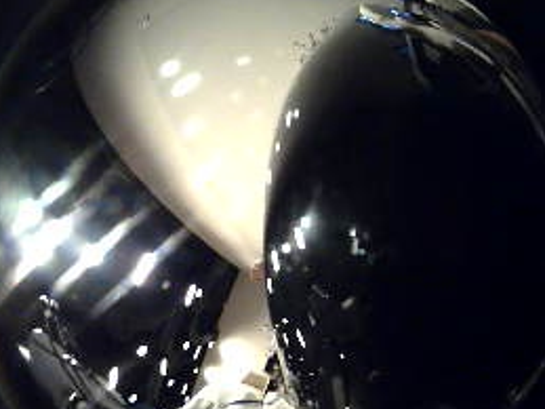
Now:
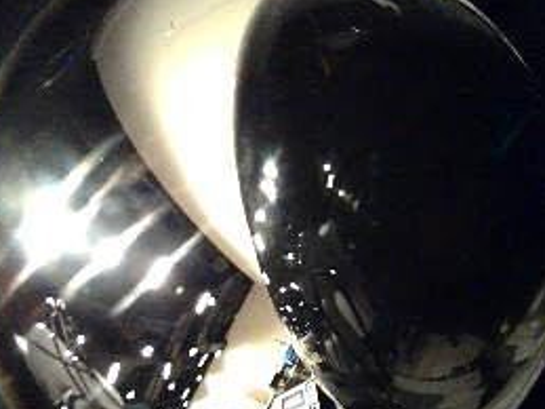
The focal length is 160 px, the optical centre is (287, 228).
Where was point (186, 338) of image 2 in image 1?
[178, 332]
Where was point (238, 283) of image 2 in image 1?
[225, 272]
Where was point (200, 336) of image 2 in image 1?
[192, 329]
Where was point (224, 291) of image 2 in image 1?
[211, 282]
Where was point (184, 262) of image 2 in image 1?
[168, 257]
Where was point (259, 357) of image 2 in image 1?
[251, 344]
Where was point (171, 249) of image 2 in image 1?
[155, 245]
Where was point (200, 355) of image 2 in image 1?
[194, 348]
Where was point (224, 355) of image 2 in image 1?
[216, 345]
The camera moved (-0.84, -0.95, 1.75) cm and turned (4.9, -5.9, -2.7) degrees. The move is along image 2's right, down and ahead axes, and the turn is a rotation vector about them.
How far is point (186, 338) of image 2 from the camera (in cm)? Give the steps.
Match in image 1: (178, 332)
Lens distortion: too large to triangulate
Estimated depth ~ 339.7 cm
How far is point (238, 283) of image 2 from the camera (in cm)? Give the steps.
Match in image 1: (225, 272)
Lens distortion: small
With the camera's turn undone = (225, 272) rotated by (-4.9, 5.9, 2.7) degrees = (240, 283)
Parallax in x = 240 - 238 = 2 px, too small to triangulate
Estimated depth ~ 515.6 cm
